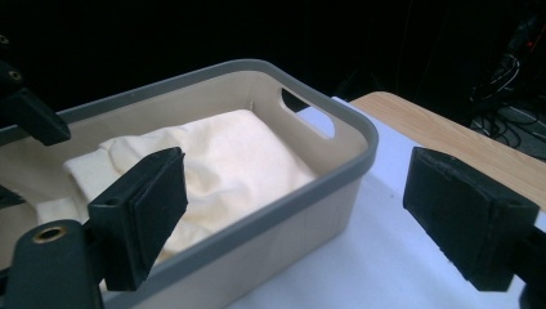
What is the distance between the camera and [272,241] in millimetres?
170

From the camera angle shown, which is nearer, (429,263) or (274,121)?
(429,263)

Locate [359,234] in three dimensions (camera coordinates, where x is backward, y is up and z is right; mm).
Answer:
(-229, -66, 72)

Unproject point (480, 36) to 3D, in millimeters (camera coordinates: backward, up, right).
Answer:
(-1036, 439, 777)

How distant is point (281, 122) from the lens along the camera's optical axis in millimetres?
295

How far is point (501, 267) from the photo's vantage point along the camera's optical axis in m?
0.067

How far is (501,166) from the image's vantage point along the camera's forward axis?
11.78 inches

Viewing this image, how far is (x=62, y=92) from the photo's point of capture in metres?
0.689

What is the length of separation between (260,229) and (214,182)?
0.102 metres

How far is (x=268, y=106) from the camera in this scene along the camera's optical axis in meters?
0.306

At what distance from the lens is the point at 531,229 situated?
0.207ft

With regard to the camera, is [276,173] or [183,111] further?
[183,111]

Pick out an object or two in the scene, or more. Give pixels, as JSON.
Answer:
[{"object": "bin", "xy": [335, 160]}]

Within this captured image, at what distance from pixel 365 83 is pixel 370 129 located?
1220mm

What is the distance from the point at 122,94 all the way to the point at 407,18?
1.124 meters

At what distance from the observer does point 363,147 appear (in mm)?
198

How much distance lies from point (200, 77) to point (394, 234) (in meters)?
0.236

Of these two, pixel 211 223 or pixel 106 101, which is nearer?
pixel 211 223
